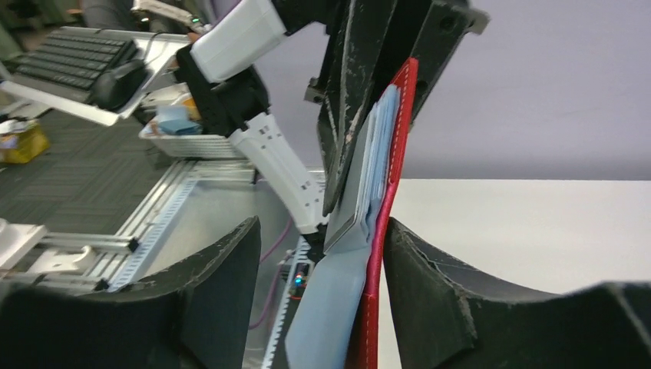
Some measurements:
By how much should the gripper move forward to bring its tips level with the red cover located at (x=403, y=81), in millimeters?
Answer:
43 millimeters.
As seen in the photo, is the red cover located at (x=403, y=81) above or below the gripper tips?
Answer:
Above.
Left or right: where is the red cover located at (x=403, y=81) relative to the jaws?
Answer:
Right.
